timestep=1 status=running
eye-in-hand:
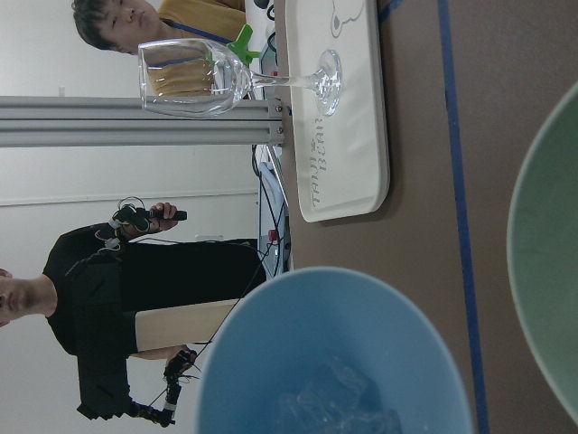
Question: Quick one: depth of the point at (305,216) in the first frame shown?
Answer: The camera is 20.9 inches from the point at (305,216) in the first frame shown.

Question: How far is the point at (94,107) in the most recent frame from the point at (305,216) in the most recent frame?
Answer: 12.4 inches

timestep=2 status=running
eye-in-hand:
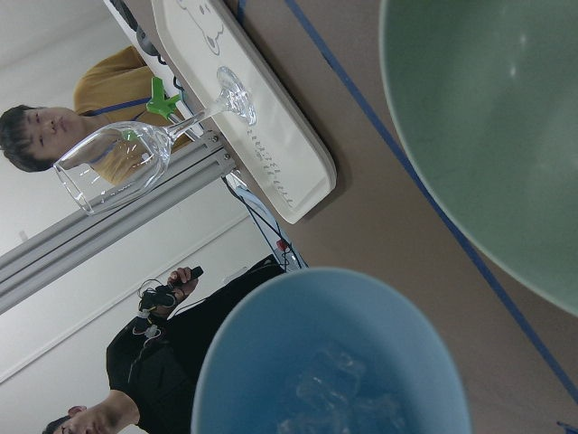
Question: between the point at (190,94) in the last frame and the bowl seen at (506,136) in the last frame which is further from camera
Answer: The more distant is the point at (190,94) in the last frame.

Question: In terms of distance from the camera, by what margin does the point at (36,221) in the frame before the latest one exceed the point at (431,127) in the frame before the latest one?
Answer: 73.4 inches behind.

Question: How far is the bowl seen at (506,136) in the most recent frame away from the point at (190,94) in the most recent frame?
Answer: I get 22.1 inches.

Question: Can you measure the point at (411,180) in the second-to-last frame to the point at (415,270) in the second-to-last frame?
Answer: Somewhere around 2.7 inches.

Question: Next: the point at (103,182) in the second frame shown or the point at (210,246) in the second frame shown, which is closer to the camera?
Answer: Should be the point at (103,182) in the second frame shown.

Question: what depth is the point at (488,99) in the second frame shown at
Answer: It's 6.1 inches away.

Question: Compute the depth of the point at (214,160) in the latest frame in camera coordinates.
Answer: The point at (214,160) in the latest frame sits about 24.7 inches away.

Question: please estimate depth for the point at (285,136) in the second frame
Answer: Roughly 16.1 inches.

